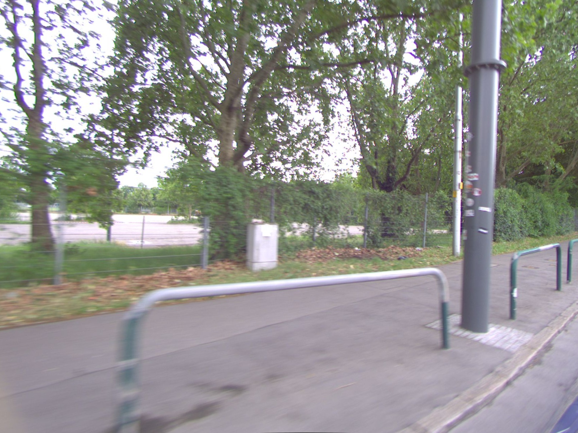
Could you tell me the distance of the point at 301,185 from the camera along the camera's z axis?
11079 millimetres

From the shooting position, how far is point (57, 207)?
5.63 metres

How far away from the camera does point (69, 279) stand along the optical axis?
6.17 metres

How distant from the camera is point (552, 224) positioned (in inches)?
817

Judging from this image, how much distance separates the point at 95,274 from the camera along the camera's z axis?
677 centimetres

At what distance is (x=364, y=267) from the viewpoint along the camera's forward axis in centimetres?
847

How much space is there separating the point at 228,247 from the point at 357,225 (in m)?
6.13

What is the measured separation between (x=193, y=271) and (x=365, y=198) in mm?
7724

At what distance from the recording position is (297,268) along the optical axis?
7930mm

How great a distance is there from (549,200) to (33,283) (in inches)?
1005

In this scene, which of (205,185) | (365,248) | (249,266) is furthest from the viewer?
(365,248)

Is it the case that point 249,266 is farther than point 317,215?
No

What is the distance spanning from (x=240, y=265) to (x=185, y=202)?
6.06 ft

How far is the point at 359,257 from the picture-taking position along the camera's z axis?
36.8 feet

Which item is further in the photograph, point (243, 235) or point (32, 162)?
point (243, 235)

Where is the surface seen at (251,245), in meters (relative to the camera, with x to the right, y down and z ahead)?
(-0.82, 0.61, 7.91)

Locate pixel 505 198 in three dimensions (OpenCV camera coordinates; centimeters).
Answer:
(1009, -79, 1619)

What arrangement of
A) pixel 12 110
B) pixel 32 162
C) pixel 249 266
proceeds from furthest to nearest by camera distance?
pixel 12 110, pixel 249 266, pixel 32 162

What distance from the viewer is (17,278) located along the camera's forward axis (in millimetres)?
5478

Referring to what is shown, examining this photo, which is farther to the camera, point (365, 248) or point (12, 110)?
point (12, 110)

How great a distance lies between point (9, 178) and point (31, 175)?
26cm

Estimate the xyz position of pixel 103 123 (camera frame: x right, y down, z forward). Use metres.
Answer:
(-8.04, -3.90, 15.96)

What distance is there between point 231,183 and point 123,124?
35.9 feet
